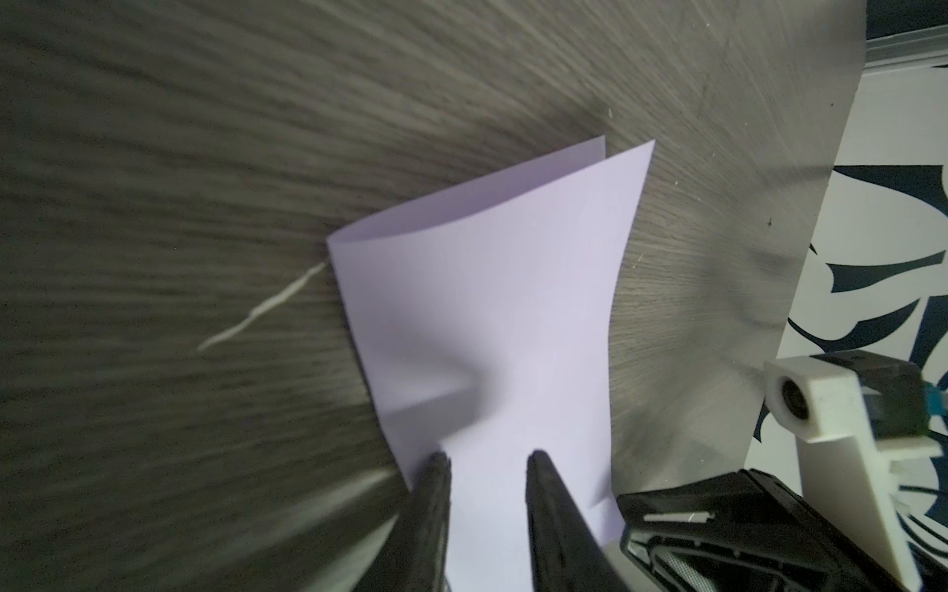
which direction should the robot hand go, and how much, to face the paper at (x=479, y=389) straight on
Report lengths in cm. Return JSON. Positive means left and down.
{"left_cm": 0.1, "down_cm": -1.6}
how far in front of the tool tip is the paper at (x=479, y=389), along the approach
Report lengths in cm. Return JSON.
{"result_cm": 1.5}
